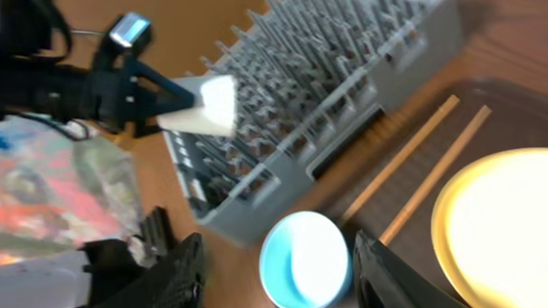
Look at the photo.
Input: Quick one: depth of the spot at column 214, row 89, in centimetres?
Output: 31.9 cm.
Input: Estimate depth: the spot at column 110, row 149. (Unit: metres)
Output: 0.895 m.
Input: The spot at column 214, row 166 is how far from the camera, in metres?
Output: 0.572 m.
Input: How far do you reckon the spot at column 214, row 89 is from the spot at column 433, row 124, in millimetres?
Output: 297 mm.
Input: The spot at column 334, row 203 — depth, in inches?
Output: 16.9 in.
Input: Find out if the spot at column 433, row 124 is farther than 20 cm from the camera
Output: Yes.
